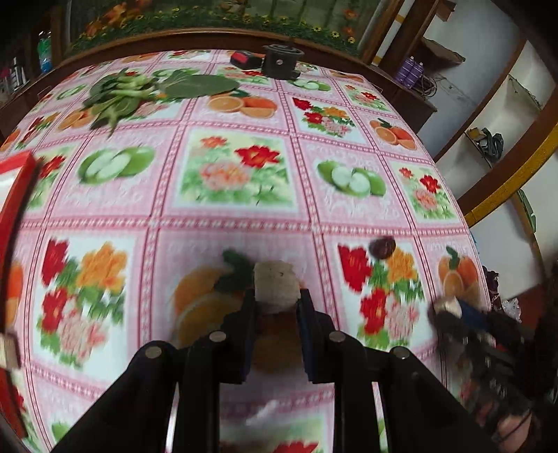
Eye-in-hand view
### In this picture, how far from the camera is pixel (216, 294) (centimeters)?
12.6 centimeters

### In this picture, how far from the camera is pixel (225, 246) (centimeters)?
14.1 centimeters

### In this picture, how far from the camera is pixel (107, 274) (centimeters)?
10.9 centimeters

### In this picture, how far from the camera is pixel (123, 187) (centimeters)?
13.9 centimeters

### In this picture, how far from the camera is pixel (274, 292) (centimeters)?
10.7 centimeters

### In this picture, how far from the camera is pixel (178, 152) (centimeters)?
16.7 centimeters

